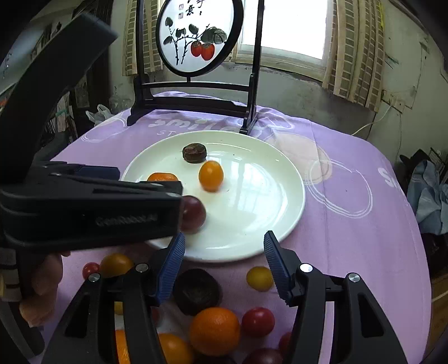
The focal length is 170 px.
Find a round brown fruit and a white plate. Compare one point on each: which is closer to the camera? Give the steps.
Round brown fruit: at (195, 214), depth ~ 17.5 cm
White plate: at (260, 196), depth ~ 23.8 cm
Comparison: 17.5 < 23.8
Closer to the camera: round brown fruit
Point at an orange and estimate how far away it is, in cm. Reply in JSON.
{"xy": [215, 328], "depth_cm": 9.6}
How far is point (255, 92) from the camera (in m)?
0.343
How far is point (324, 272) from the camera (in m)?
0.161
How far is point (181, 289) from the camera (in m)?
0.133
